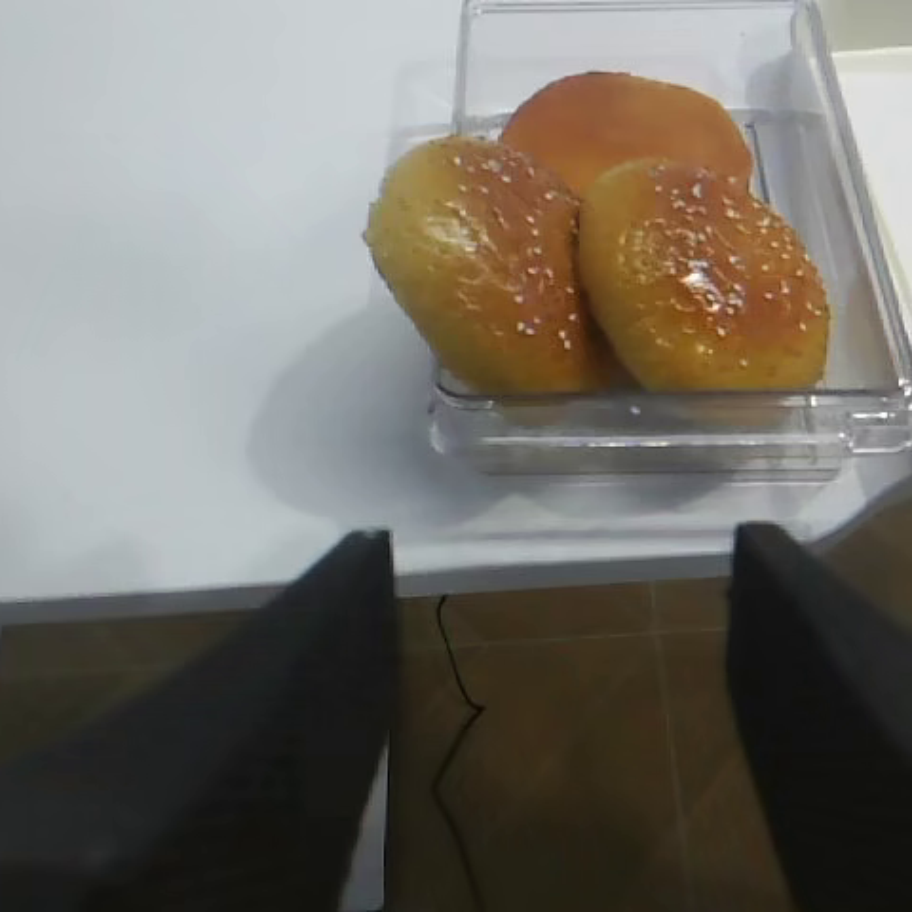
Does the smooth bun at pixel (626, 116) lie closer than 0.16 m to the tips of the claw? no
